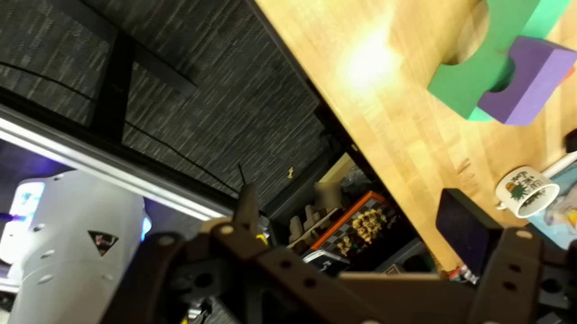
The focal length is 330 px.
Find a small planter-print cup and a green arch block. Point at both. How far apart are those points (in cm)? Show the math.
Small planter-print cup: pixel (525, 191), depth ≈ 58.1 cm
Green arch block: pixel (500, 49), depth ≈ 33.4 cm
Offset across the image ≈ 26.1 cm
Depth offset = 58.1 - 33.4 = 24.7 cm
Straight-line distance = √(offset across the image² + depth offset²) = √(26.1² + 24.7²) = 35.9 cm
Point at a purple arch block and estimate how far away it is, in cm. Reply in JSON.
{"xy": [534, 85], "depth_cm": 30.8}
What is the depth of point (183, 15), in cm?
122.3
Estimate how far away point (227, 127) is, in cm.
155.3
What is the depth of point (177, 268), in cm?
10.2
